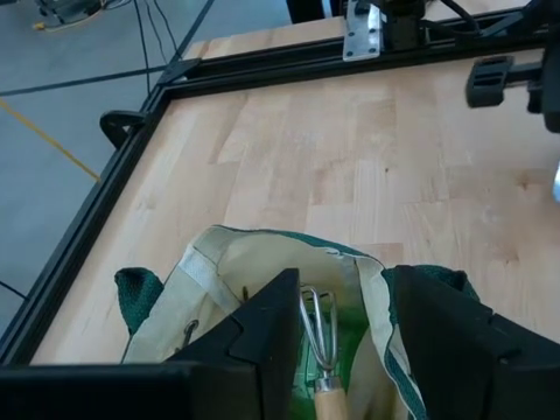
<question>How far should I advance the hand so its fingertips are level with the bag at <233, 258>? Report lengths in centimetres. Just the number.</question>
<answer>10.6</answer>
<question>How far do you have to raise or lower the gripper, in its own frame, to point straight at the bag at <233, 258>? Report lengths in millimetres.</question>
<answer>down 47</answer>
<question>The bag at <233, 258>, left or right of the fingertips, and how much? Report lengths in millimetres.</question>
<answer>left 55</answer>
